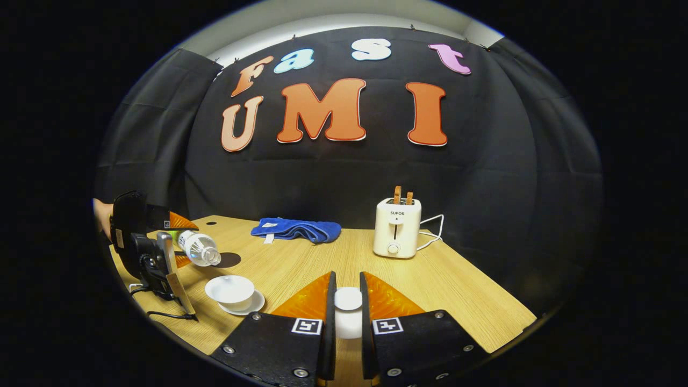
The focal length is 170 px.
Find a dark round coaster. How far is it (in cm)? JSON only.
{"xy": [230, 260], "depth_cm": 37.1}
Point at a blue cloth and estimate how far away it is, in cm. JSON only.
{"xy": [295, 229], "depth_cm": 59.9}
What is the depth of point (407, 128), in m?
0.53
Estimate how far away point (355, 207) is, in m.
0.66
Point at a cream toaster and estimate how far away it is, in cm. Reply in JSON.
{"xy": [396, 234], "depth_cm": 40.6}
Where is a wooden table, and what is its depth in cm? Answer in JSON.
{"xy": [456, 290], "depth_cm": 23.8}
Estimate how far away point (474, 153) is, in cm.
47.2
